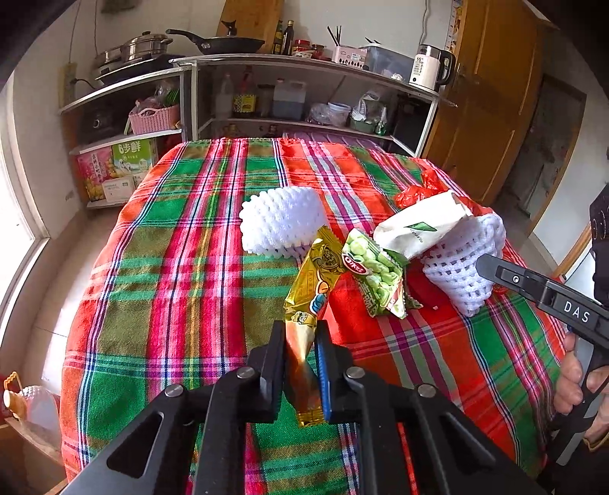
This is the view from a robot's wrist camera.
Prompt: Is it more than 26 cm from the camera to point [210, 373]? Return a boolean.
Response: false

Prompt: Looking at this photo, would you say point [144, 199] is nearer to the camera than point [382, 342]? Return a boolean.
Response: false

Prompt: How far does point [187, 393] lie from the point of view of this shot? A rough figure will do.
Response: 7 cm

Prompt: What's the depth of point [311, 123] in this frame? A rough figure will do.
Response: 104 cm

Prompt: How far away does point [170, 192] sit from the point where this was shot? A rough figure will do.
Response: 24 cm

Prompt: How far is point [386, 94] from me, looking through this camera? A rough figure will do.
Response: 104 cm

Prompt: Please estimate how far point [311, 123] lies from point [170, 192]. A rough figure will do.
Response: 105 cm

